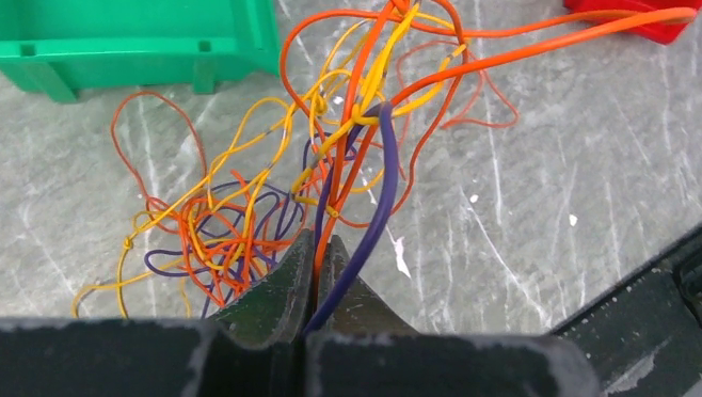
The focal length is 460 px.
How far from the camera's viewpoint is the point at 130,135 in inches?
12.40

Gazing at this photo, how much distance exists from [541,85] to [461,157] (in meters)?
0.12

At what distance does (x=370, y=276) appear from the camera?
35.9 cm

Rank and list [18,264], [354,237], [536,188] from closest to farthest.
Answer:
1. [18,264]
2. [354,237]
3. [536,188]

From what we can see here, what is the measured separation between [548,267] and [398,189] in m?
0.16

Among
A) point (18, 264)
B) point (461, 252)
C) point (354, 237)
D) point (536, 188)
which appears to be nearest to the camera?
point (18, 264)

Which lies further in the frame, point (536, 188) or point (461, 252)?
point (536, 188)

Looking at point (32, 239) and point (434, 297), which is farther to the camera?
point (434, 297)

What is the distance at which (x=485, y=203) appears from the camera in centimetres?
40.0

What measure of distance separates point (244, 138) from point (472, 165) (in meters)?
0.19

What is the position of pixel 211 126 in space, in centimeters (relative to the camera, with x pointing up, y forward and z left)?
(5.3, 33.3, 10.1)

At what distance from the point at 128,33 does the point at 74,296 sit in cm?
18.3

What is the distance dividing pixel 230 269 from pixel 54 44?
0.17m

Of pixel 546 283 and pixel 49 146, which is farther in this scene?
pixel 546 283

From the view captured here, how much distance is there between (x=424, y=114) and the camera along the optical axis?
1.282ft

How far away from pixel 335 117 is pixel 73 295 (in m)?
0.22

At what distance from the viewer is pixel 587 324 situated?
0.42 metres

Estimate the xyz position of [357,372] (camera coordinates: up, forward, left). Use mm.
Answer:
(-12, 32, 0)

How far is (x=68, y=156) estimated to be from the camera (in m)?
0.30

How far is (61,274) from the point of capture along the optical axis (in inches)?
11.50

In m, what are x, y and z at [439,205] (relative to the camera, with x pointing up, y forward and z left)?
(-0.006, 0.385, -0.073)

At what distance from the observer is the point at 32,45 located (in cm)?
23.1

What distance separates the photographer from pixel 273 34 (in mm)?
318
